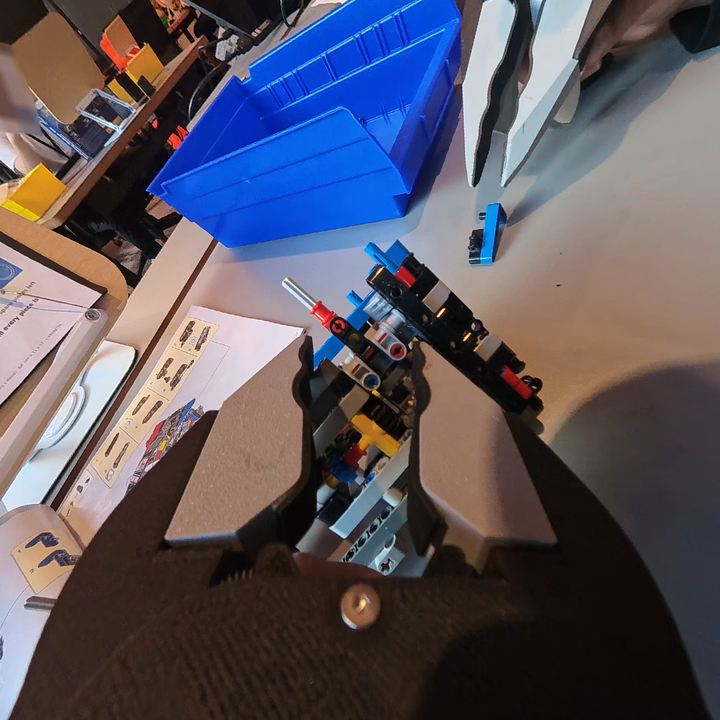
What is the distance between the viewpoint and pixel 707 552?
4.67 inches

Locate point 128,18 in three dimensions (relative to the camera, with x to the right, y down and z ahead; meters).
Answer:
(-2.038, -2.996, 3.099)

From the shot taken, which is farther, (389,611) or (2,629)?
(2,629)

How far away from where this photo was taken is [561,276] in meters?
0.202

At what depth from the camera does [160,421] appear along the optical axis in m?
0.325

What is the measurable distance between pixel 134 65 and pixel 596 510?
8.387 feet

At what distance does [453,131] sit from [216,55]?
10.264 ft

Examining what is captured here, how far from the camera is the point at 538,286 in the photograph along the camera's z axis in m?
0.206

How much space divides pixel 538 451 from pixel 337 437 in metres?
0.082

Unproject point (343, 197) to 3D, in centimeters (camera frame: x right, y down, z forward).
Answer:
(-1.4, -14.2, 30.1)

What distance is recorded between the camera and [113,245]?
3.274 m

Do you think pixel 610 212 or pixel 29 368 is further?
pixel 29 368

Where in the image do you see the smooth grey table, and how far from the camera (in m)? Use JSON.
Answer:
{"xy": [612, 276], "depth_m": 0.187}

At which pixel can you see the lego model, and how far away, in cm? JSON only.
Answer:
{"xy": [401, 363], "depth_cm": 14.1}

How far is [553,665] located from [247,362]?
298mm

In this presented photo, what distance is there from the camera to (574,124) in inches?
10.16

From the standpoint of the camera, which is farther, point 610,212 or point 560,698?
point 610,212

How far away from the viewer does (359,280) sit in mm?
292

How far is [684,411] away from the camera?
142mm
